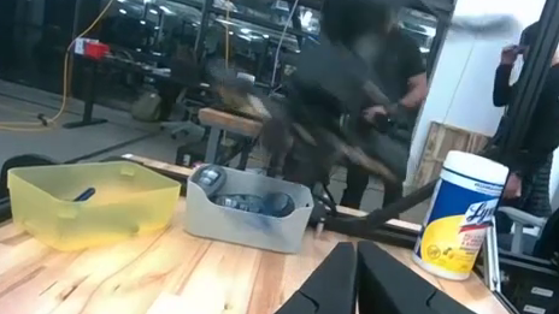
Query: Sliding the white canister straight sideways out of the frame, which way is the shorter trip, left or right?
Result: Right
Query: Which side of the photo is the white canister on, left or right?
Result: Right
